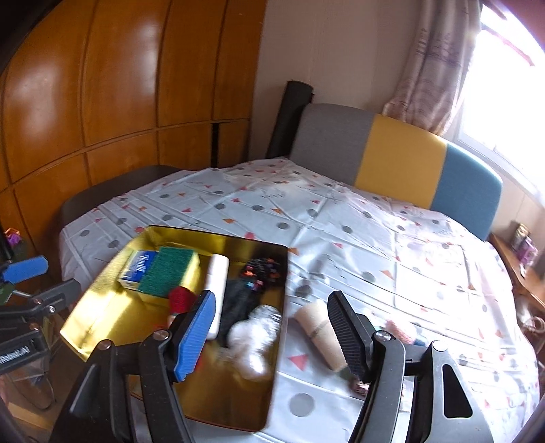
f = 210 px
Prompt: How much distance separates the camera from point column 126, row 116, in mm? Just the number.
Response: 648

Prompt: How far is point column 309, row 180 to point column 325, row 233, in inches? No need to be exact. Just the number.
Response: 13

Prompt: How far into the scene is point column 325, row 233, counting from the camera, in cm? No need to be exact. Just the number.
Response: 49

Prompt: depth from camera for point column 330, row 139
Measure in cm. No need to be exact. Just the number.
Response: 92

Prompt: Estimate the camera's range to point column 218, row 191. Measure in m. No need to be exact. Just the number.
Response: 0.62

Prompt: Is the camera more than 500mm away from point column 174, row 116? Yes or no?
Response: yes

